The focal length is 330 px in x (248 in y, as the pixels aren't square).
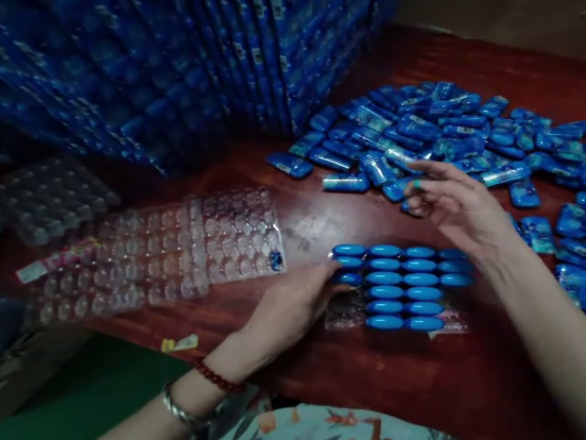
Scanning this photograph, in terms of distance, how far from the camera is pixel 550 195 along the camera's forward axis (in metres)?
0.456

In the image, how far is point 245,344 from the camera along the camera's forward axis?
1.076 feet

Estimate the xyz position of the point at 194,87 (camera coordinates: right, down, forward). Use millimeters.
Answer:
(-125, -228, 440)

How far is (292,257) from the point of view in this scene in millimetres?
451

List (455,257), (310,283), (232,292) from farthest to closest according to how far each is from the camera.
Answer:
(232,292) > (455,257) > (310,283)

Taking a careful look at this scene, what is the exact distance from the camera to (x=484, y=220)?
10.73 inches

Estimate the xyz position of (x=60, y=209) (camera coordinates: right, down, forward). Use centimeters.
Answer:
(-29.4, -2.1, 48.0)

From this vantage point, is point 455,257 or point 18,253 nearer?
point 455,257

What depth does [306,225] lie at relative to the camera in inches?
18.69

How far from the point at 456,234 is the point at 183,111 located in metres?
0.392

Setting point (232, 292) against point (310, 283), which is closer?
point (310, 283)

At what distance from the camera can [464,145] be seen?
44.8cm

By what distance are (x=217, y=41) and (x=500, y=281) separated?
0.458 meters

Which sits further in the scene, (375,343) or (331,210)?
(331,210)

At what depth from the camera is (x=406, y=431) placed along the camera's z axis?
0.942 ft

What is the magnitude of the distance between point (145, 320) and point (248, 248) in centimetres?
15.5

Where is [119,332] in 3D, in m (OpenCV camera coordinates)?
(-0.196, 0.170, 0.433)

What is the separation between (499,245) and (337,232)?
0.728 ft

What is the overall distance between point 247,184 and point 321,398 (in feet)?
1.195

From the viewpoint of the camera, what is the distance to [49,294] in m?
0.457

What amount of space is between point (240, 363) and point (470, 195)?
286 millimetres

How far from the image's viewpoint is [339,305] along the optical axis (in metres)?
0.410

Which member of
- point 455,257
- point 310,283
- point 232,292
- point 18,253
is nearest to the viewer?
point 310,283
